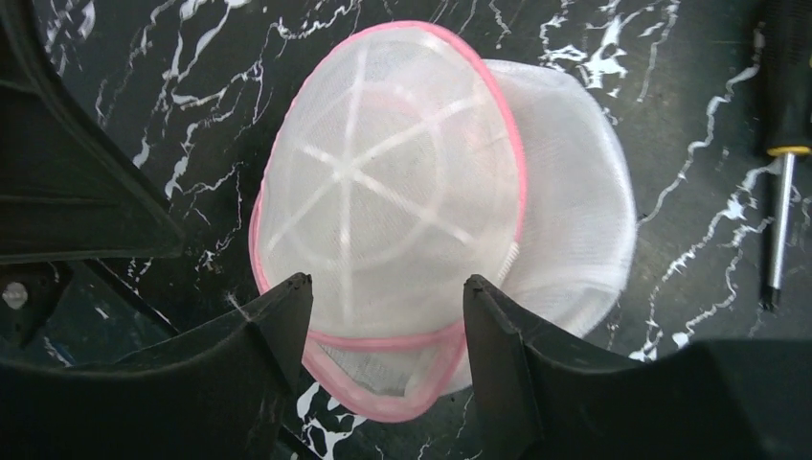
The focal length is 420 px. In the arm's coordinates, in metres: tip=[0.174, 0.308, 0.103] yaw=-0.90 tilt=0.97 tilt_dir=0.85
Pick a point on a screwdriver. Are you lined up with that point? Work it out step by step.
Screwdriver: at (787, 26)
Where the gripper would land if lowered vertically: (410, 279)
Offset right in the image ≈ 0.172 m
Offset up in the image ≈ 0.116 m
Image right, in the arm's axes = (cos(yaw), sin(yaw)) = (cos(-0.90), sin(-0.90)) = (0.622, -0.783)
Image up, in the arm's axes = (-sin(yaw), cos(yaw)) = (0.783, 0.622)
Move = offset right * image right + offset up * image up = 0.172 * (0.622, -0.783) + 0.116 * (0.783, 0.622) = (0.198, -0.063) m
Target = tip + move = (0.174, 0.308) + (0.198, -0.063) = (0.372, 0.245) m
Distance to move = sqrt(0.198^2 + (-0.063)^2) = 0.208 m
Lined up (within 0.02 m)? 0.208 >= 0.02, so no
